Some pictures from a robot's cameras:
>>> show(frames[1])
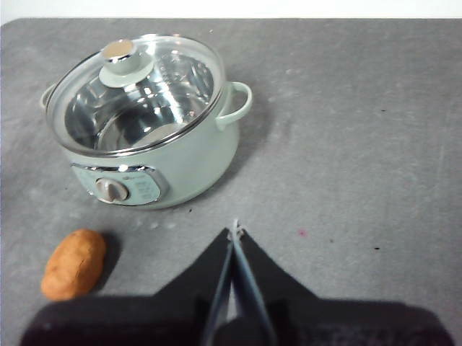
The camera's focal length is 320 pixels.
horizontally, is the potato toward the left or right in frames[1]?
left
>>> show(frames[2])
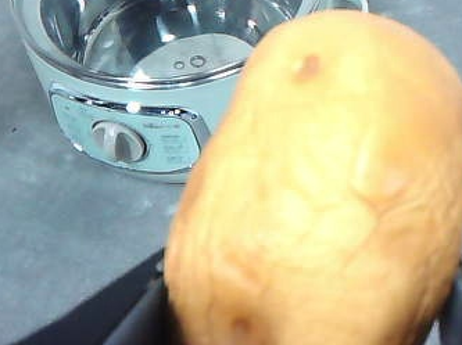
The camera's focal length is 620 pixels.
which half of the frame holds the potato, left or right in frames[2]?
right
